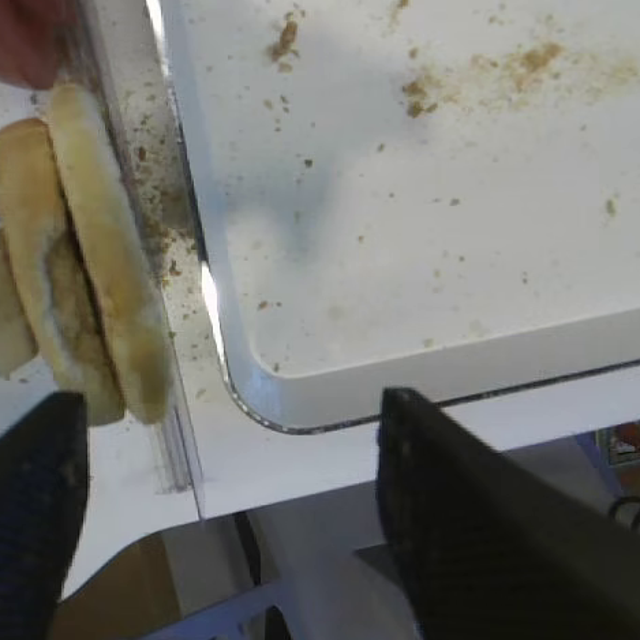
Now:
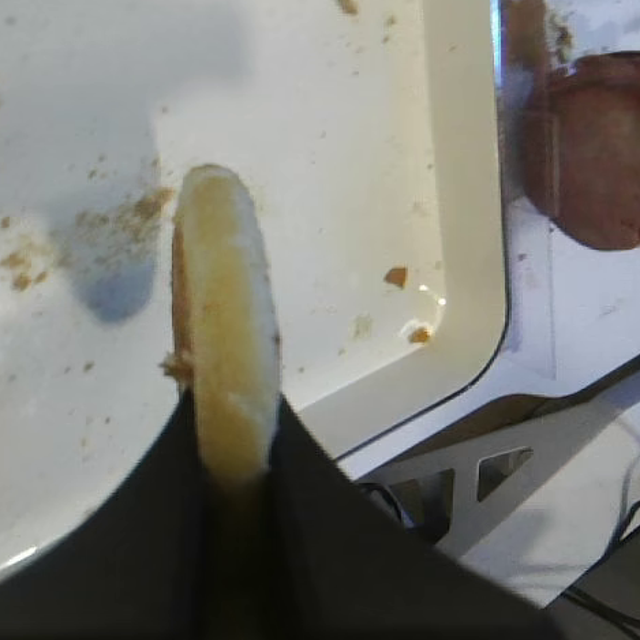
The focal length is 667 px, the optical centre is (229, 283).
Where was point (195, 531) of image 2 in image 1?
on the gripper
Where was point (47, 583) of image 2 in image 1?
on the gripper
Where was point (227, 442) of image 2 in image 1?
moved
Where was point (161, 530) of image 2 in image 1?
on the gripper
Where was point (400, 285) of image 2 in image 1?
out of view
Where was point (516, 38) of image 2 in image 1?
out of view
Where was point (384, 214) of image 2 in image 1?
out of view
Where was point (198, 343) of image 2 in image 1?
moved
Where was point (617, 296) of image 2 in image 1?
out of view
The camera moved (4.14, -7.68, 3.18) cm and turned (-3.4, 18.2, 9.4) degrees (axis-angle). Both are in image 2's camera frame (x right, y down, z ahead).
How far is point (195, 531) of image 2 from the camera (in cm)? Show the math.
Same point in image 1: it moves with the camera, so can't triangulate
Estimated depth ≈ 7.4 cm
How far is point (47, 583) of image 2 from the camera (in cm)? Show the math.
Same point in image 1: it moves with the camera, so can't triangulate
Estimated depth ≈ 6.2 cm
